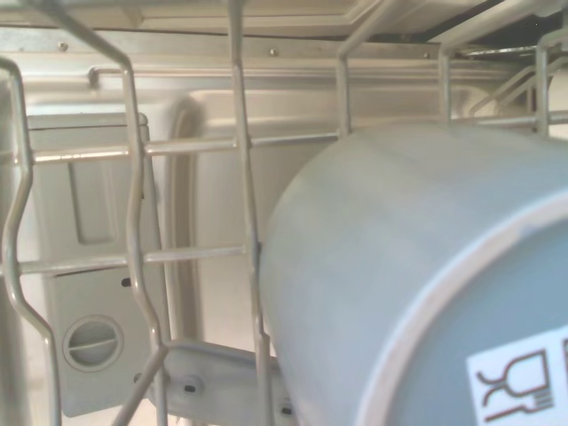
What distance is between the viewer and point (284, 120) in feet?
1.425

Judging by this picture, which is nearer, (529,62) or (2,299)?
(2,299)

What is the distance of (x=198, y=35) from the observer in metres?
0.412

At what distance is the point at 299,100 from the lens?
0.435m

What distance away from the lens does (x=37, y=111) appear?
35.1 centimetres

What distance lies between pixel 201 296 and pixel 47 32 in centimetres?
22.0

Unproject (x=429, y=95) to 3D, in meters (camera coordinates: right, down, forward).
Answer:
(0.124, -0.109, 0.481)

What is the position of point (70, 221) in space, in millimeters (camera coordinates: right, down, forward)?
(-147, 3, 356)

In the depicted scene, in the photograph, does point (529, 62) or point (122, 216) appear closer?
point (122, 216)

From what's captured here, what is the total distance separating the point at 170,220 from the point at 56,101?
0.111m

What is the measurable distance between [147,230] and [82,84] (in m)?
0.107

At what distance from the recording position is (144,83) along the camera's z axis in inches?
15.03

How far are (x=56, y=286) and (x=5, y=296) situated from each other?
0.035 metres

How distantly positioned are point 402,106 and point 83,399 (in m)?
0.347

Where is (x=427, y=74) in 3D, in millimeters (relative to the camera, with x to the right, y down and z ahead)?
(121, -127, 477)

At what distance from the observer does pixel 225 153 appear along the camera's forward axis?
422 mm

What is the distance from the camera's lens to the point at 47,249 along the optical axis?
35.4cm

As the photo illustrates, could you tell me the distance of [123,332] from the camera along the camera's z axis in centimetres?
37.3

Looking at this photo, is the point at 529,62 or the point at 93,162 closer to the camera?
the point at 93,162

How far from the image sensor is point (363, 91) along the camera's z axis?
46.7 cm
